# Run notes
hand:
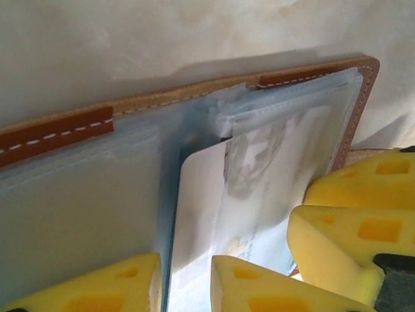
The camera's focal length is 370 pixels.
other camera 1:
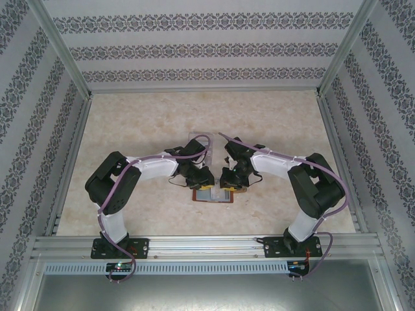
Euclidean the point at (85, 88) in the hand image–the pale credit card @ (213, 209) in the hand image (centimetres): 4
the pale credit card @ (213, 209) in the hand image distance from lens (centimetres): 9
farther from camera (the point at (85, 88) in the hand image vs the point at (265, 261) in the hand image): point at (265, 261) in the hand image
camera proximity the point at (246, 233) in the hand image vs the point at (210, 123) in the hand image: point at (210, 123) in the hand image
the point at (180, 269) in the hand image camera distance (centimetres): 10
